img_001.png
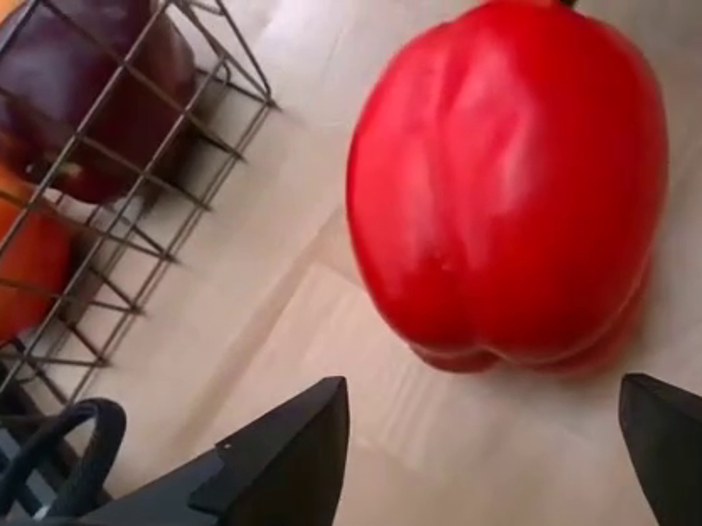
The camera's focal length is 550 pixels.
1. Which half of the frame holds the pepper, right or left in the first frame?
right
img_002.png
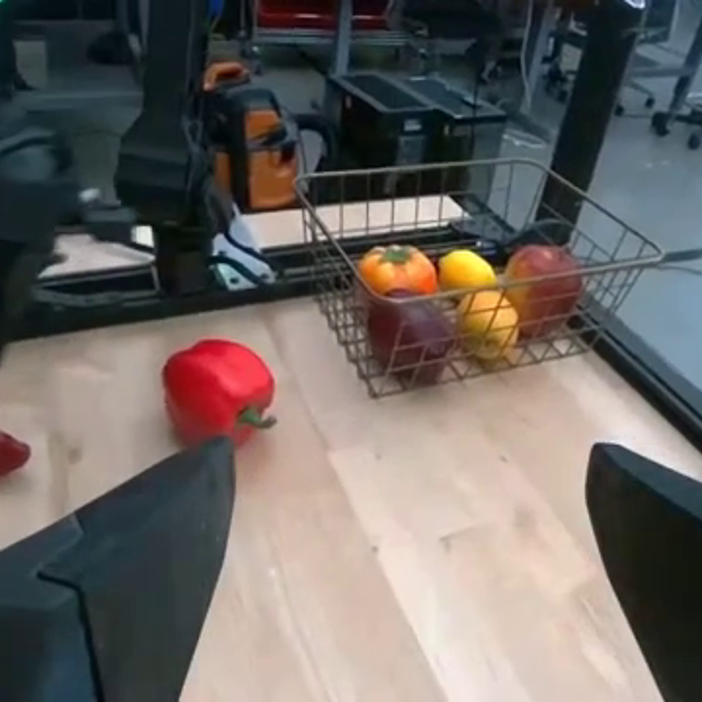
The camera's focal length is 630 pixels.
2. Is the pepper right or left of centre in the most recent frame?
left
